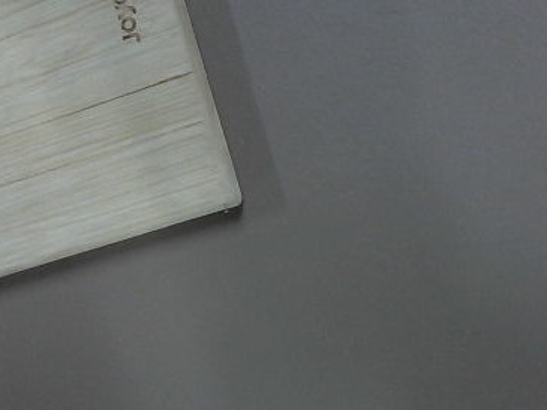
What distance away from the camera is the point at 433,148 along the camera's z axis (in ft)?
1.019

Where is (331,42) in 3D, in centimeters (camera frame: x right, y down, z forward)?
(2.7, -7.6, 32.0)

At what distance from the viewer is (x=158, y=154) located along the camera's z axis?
330mm

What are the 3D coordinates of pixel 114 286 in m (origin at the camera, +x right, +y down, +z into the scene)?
(-0.079, 0.041, 0.360)

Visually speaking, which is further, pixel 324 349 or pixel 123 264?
pixel 123 264

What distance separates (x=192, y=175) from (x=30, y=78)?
3.69 inches

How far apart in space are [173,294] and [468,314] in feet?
0.472

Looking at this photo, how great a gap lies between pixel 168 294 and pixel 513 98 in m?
0.191

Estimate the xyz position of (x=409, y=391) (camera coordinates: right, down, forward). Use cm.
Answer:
(6.4, 8.7, 32.3)

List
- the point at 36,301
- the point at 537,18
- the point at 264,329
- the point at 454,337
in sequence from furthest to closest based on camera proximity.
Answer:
the point at 36,301, the point at 264,329, the point at 454,337, the point at 537,18

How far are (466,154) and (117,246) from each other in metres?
0.178

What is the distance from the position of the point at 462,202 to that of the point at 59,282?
0.681 feet

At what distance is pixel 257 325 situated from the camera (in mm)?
341

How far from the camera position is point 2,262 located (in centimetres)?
35.7

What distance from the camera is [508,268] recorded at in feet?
1.004

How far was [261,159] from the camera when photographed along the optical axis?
334 mm

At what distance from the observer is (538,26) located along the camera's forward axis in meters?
0.294

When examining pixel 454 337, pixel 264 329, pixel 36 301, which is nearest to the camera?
pixel 454 337

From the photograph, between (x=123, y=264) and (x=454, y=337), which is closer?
(x=454, y=337)

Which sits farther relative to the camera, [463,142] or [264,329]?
[264,329]

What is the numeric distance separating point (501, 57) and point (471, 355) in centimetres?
13.6

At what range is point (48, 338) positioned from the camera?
373 mm

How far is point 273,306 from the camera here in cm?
33.8
